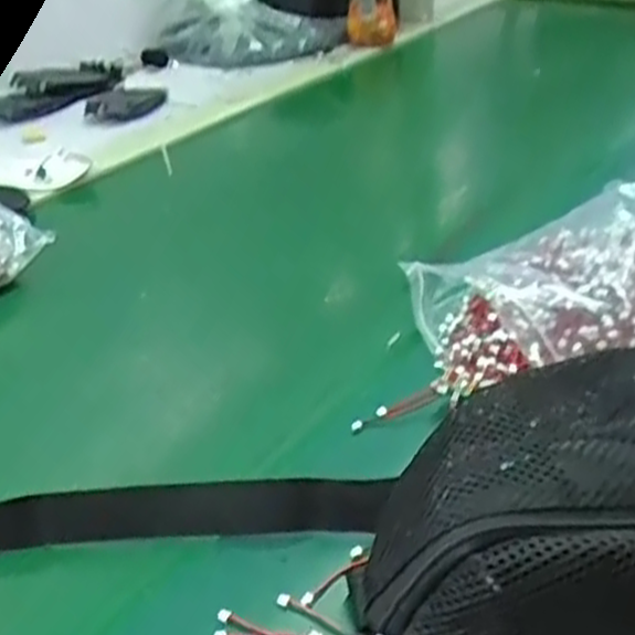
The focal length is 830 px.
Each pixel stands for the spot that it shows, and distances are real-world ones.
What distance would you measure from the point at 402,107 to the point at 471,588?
0.99m

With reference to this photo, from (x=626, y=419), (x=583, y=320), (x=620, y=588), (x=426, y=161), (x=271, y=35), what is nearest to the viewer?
(x=620, y=588)

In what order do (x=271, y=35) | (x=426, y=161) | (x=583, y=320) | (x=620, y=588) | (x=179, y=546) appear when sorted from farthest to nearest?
(x=426, y=161)
(x=271, y=35)
(x=583, y=320)
(x=179, y=546)
(x=620, y=588)

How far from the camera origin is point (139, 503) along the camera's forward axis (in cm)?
40.1

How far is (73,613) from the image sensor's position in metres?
0.36

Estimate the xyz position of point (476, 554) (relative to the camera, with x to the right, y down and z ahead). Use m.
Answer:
(0.058, 0.086, 0.303)

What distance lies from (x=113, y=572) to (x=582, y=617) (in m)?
0.20

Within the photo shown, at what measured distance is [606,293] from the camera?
467 mm

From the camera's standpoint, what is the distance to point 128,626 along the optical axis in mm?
354

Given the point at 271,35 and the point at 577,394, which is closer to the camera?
the point at 577,394

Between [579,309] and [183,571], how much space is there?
0.816 ft

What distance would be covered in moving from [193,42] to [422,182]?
0.40 m

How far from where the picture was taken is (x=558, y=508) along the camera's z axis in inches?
12.12

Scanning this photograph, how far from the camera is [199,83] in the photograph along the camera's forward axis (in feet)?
3.46

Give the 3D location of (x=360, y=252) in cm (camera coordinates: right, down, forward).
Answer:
(7.1, -10.7, 135.4)

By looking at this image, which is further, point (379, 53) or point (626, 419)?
point (379, 53)

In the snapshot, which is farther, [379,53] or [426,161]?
[426,161]

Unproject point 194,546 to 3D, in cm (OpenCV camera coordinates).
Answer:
(-5.6, 10.4, 38.7)

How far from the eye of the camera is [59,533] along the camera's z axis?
0.40m

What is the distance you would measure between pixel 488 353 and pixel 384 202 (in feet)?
2.76

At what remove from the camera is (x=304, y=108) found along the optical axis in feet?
3.92

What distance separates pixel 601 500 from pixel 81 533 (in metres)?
0.24

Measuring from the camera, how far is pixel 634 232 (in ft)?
1.92
